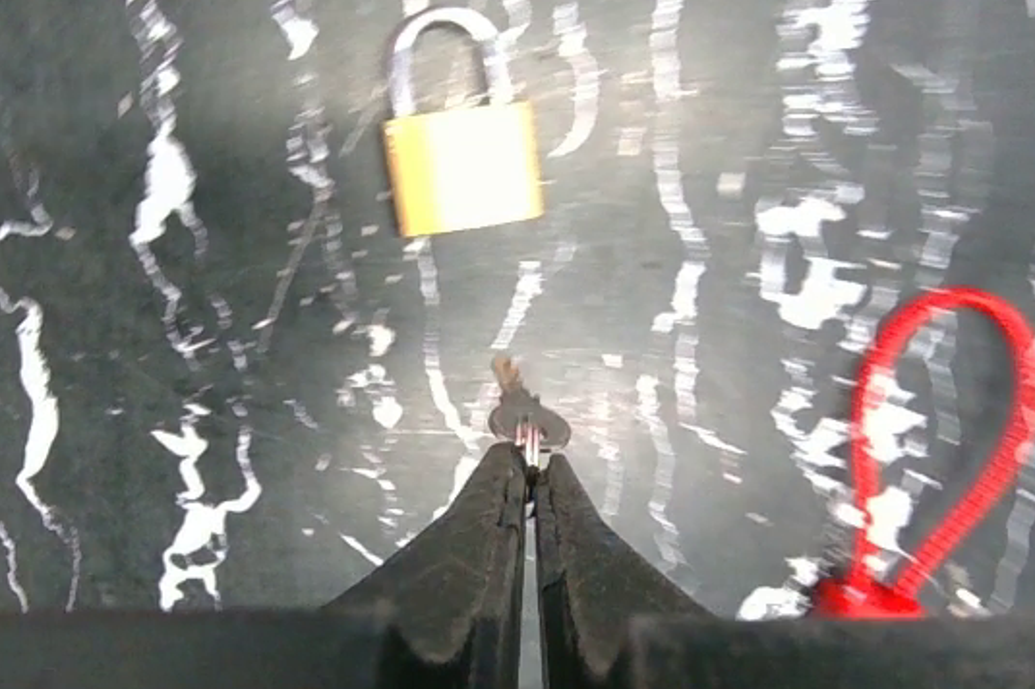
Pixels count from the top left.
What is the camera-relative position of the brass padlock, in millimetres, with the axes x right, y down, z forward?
-21, -54, 220
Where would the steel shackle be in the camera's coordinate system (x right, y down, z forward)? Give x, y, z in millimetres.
-20, -93, 223
